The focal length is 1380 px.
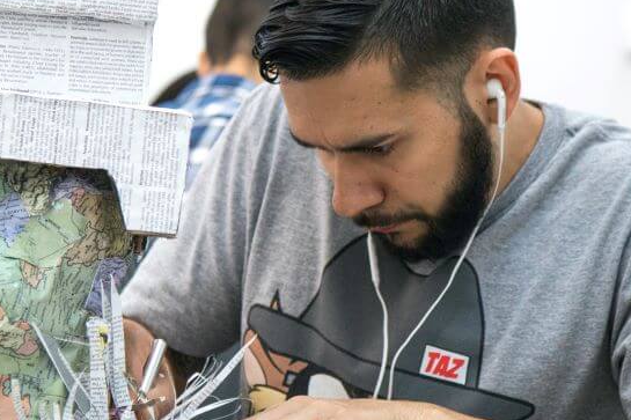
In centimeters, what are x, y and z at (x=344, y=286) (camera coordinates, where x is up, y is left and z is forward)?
(-8, -3, 140)

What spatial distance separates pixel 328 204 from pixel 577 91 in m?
1.81

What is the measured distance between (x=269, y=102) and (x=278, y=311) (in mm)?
251

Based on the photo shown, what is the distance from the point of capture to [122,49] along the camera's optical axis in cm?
94

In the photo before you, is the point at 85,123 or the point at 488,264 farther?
the point at 488,264

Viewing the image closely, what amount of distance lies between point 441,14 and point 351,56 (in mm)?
103

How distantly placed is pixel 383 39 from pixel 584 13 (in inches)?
77.6

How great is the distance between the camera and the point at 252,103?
157cm

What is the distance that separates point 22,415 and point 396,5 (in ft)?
1.76

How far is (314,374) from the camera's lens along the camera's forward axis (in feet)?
4.53

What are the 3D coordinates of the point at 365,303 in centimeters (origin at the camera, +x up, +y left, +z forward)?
(-9, -5, 138)

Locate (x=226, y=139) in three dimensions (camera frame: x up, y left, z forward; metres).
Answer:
(0.08, 0.10, 1.57)

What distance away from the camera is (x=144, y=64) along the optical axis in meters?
0.95

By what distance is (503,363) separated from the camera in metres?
1.30

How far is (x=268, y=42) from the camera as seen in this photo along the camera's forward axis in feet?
4.07

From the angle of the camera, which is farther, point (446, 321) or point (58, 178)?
point (446, 321)

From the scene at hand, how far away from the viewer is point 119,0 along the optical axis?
94 cm

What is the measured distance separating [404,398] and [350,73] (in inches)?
12.6

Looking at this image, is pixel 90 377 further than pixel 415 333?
No

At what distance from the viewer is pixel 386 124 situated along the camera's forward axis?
123cm

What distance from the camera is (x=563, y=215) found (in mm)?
1328
